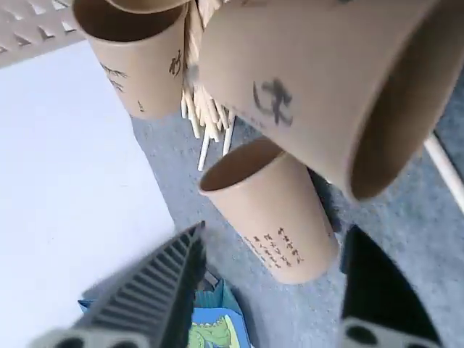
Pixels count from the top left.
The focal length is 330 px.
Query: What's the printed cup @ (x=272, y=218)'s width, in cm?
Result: about 6.0 cm
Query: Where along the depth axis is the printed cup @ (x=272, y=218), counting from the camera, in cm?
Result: about 19.7 cm
